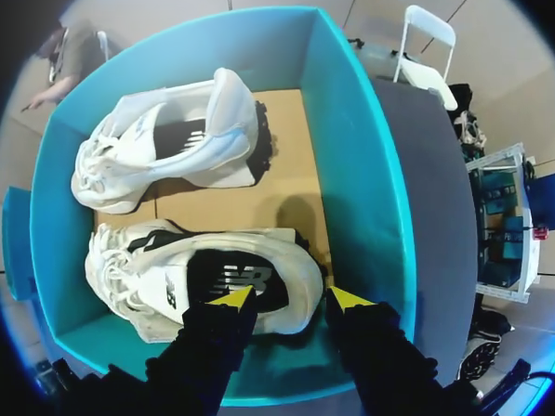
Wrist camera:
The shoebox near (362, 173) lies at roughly 0.120 m from the camera.
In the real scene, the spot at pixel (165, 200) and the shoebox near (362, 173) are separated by 0.221 m, point to point.
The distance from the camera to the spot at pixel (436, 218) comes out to 0.227 m.
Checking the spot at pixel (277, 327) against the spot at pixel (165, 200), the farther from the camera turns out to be the spot at pixel (165, 200).
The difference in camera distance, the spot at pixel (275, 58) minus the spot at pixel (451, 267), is -0.039 m.
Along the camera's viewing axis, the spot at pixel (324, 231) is 0.218 m out.
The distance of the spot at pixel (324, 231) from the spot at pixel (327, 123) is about 0.119 m.
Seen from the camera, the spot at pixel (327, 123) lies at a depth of 0.167 m.
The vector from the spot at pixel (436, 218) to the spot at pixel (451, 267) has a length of 0.094 m.
